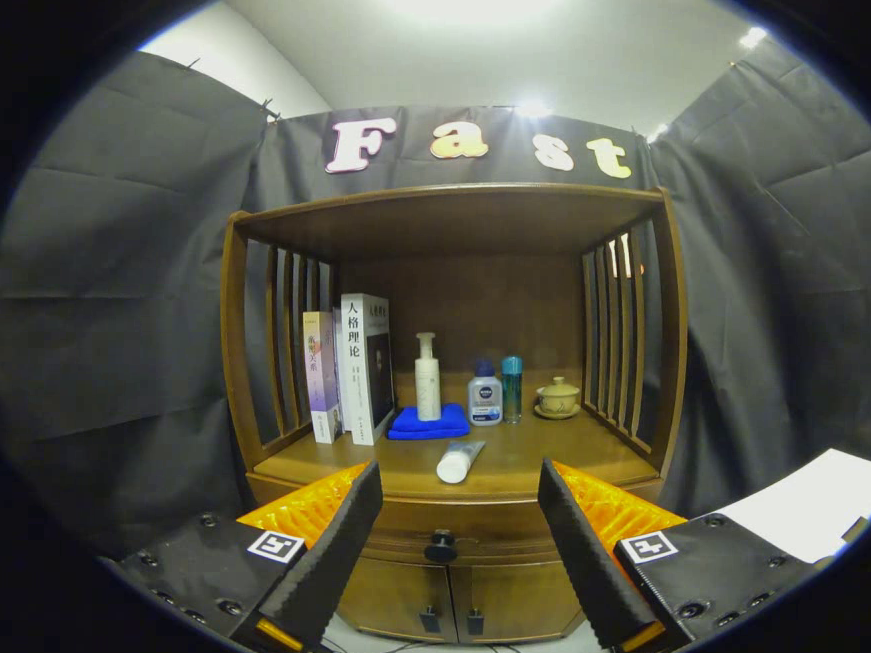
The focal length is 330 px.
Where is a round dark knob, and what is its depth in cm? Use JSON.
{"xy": [440, 552], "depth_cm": 29.4}
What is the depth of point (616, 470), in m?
0.352
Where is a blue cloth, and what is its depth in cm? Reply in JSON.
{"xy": [408, 427], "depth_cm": 51.2}
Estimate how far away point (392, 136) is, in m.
1.311
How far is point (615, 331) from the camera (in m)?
0.503
